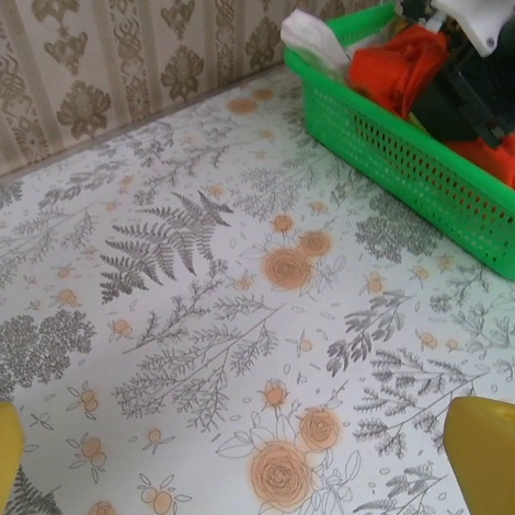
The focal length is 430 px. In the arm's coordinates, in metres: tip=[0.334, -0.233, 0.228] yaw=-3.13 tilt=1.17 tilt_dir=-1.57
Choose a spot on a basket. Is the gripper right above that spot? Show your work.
Basket: pixel (514, 236)
Where the gripper would land: below the image
Error right in the image ≈ 0.229 m
Error up in the image ≈ 0.202 m
Image right, in the arm's axes = (cos(yaw), sin(yaw)) = (cos(-3.13), sin(-3.13)) = (-1.000, -0.012)
Image up, in the arm's axes = (-sin(yaw), cos(yaw)) = (0.012, -1.000)
Move = error right · image right + error up · image up = 0.229 · (-1.000, -0.012) + 0.202 · (0.012, -1.000) = (-0.227, -0.205) m
Target = tip + move = (0.334, -0.233) + (-0.227, -0.205) = (0.107, -0.438) m
Distance to move = √((-0.227)² + (-0.205)²) = 0.306 m
Lined up (within 0.02 m)? 0.306 ≥ 0.02, so no
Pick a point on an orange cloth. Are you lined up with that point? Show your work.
Orange cloth: pixel (390, 73)
Where the gripper would land: below the image
Error right in the image ≈ 0.147 m
Error up in the image ≈ 0.338 m
Image right, in the arm's axes = (cos(yaw), sin(yaw)) = (cos(-3.13), sin(-3.13)) = (-1.000, -0.012)
Image up, in the arm's axes = (-sin(yaw), cos(yaw)) = (0.012, -1.000)
Move = error right · image right + error up · image up = 0.147 · (-1.000, -0.012) + 0.338 · (0.012, -1.000) = (-0.143, -0.340) m
Target = tip + move = (0.334, -0.233) + (-0.143, -0.340) = (0.191, -0.573) m
Distance to move = √((-0.143)² + (-0.340)²) = 0.369 m
Lined up (within 0.02 m)? 0.369 ≥ 0.02, so no
